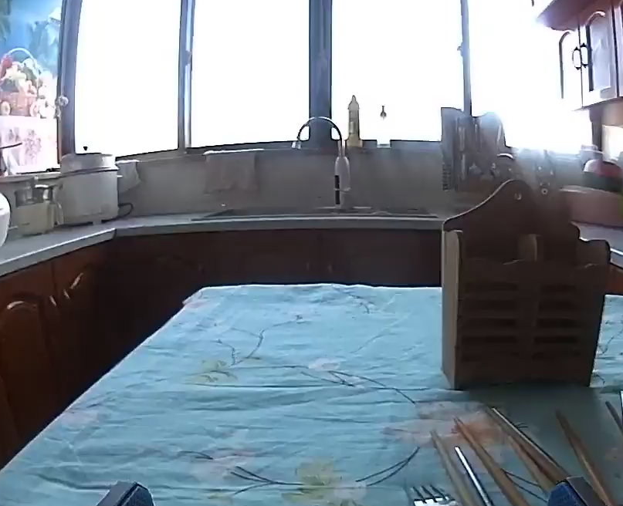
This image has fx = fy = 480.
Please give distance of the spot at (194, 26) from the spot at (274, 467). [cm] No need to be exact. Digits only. 235
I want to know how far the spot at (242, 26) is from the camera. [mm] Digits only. 2141
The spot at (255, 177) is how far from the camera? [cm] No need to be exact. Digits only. 201
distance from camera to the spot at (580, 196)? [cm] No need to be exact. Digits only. 164
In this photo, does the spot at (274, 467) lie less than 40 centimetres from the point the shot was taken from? yep
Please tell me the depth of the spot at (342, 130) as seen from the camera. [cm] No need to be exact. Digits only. 199
